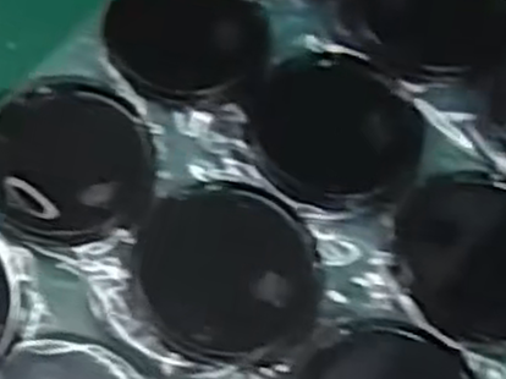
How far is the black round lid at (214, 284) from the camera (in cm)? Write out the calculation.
Edges: (129, 272), (320, 273)
Real span ~ 7.9 cm
Apparent span = sqrt((320 - 129)**2 + (273 - 272)**2) = 191 px
Focal length ~ 920 px
Distance = focal length * real span / apparent span = 920 * 7.9 / 191 = 38.1 cm
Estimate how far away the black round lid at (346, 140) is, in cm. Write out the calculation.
Edges: (246, 130), (425, 130)
Real span ~ 8.0 cm
Apparent span = 425 - 246 = 179 px
Distance = focal length * real span / apparent span = 920 * 8.0 / 179 = 41.1 cm
